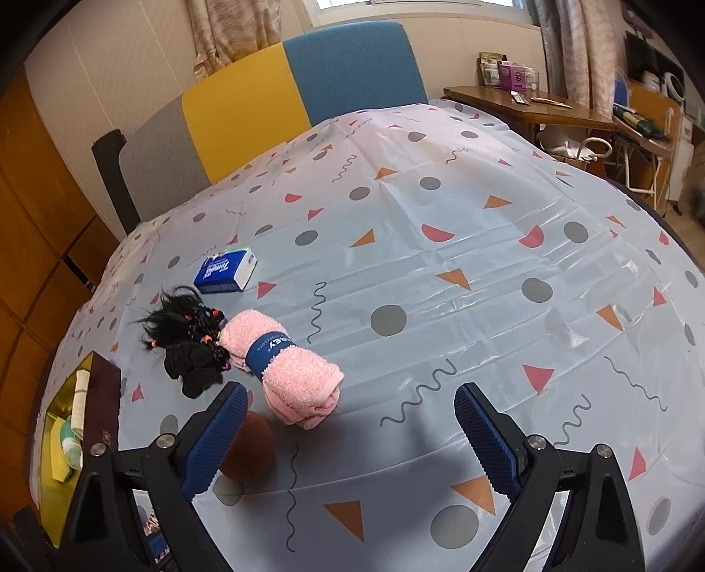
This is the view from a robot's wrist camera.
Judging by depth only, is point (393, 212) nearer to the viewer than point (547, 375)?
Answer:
No
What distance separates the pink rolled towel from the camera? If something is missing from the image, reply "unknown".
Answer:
About 18.2 cm
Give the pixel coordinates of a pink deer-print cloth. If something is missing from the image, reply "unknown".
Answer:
unknown
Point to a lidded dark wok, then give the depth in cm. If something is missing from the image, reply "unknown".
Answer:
unknown
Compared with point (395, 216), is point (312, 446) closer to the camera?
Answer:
Yes
